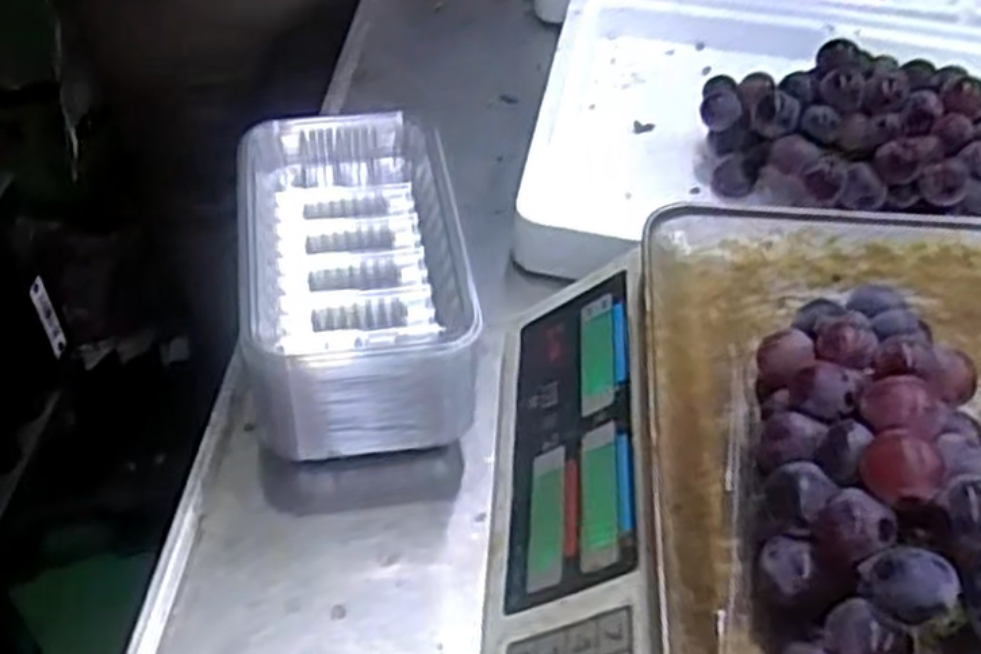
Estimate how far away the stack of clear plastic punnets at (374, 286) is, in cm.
58.4
